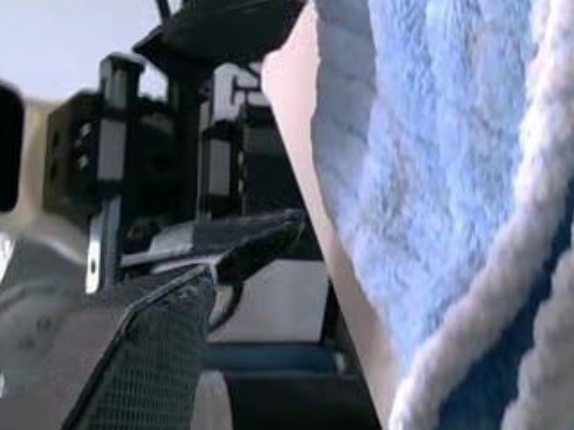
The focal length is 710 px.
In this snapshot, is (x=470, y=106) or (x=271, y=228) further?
(x=271, y=228)

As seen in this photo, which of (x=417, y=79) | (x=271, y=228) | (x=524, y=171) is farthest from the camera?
(x=271, y=228)

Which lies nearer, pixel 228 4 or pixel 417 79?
pixel 417 79

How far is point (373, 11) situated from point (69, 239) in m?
0.145

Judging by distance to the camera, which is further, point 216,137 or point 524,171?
point 216,137

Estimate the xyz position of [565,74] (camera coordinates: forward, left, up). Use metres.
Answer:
(0.070, -0.029, 0.015)

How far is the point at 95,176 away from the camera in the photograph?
8.60 inches

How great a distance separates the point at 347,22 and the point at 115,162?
9.2 centimetres

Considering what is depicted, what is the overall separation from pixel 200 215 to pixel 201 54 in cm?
5.1

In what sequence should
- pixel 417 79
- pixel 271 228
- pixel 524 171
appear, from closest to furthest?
pixel 524 171 → pixel 417 79 → pixel 271 228

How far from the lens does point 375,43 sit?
0.139 meters

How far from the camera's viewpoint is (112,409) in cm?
6.9

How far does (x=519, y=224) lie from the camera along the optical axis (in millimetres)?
76

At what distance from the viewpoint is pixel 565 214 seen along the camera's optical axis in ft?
0.242

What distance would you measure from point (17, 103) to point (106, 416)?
180 millimetres

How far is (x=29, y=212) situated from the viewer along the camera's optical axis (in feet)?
0.760

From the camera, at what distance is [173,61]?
229 millimetres

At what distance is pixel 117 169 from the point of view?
22.3 centimetres

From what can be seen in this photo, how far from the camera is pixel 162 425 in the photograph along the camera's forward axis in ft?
0.268

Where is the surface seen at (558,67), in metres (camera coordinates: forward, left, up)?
(0.070, -0.028, 0.015)

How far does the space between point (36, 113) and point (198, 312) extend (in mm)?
165

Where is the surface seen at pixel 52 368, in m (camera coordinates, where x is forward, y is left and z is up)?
(0.070, 0.022, -0.015)

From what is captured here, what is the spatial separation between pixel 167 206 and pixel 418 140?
4.93 inches
